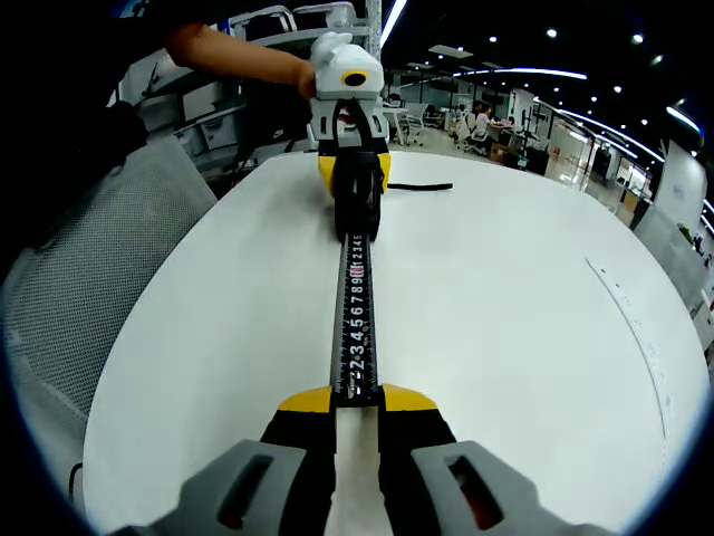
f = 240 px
From where this photo was taken, how far away is the blade located at [355, 328] in cm? About 14.6 cm.
Would you say the spot at [201, 212] sits under 19 cm away from the camera? (Y/N) N.
Give the depth of the spot at [503, 114] relative to the camera. (Unit: cm) About 407.6 cm.
in the picture how much farther away the spot at [551, 222] is than the case located at [355, 195]
(Unit: cm) About 10.0 cm.
How far is the spot at [551, 222] located from the blade located at [355, 328] in cm? About 38.5 cm.
What's the camera depth reading for the spot at [505, 443] in cm? About 9.4 cm.
